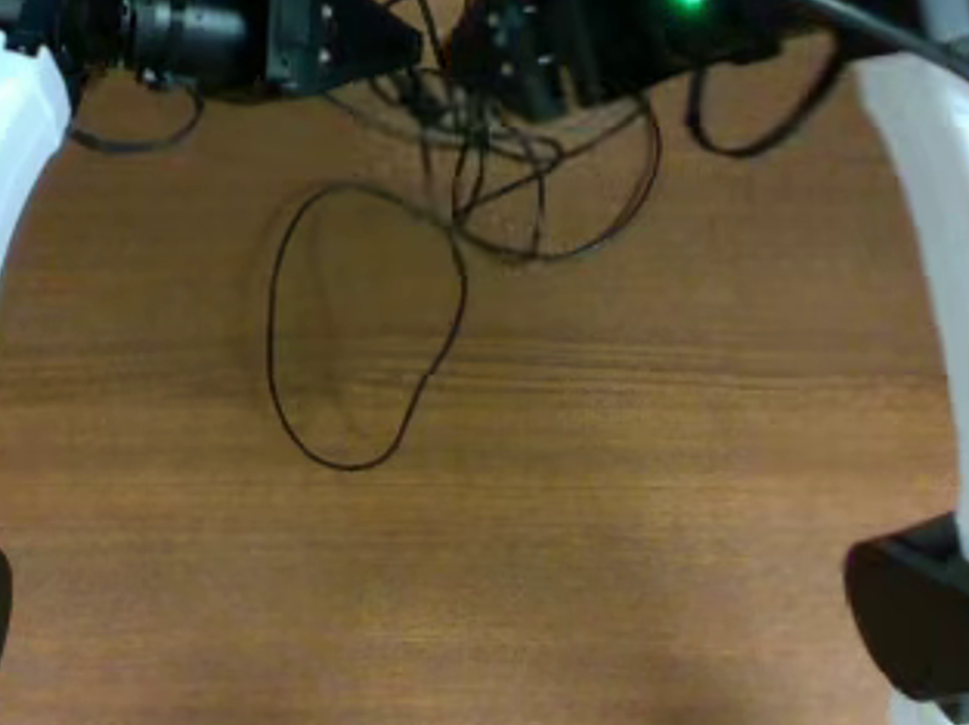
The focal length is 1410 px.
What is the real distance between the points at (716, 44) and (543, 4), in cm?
7.0
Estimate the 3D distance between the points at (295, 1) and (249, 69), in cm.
4.4
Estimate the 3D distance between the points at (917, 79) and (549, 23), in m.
0.174
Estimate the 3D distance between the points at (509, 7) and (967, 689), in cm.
30.4
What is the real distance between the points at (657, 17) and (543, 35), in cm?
4.6
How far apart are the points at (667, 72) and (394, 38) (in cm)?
17.4
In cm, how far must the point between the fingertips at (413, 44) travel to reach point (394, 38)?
1.5
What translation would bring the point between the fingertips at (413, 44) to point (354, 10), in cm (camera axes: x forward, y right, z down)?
-2.2, -3.0, -1.2
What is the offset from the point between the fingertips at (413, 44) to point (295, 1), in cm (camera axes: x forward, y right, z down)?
-5.2, -5.8, -1.0
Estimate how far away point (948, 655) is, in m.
0.493
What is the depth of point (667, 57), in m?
0.566
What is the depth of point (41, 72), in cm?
53.6
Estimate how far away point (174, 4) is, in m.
0.640
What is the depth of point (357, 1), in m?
0.694
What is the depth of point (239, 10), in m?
0.652
